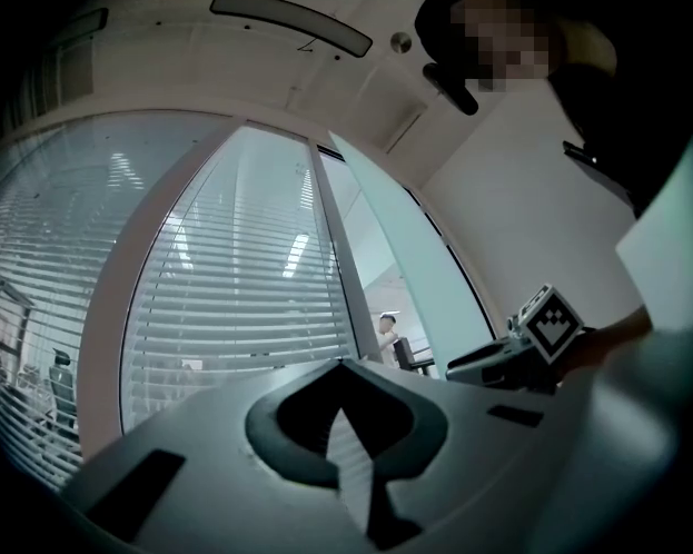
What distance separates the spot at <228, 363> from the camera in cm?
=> 20.1
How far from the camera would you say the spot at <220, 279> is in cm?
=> 25.4
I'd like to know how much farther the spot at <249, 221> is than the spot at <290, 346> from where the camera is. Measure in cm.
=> 8.3
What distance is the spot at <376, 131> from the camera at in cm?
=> 192.3
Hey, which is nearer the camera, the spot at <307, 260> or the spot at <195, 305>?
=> spot at <195, 305>
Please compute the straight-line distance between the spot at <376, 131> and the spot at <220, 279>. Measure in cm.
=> 274.3
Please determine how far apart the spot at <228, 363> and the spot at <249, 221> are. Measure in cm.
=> 30.2
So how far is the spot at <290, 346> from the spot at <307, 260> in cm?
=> 19.4
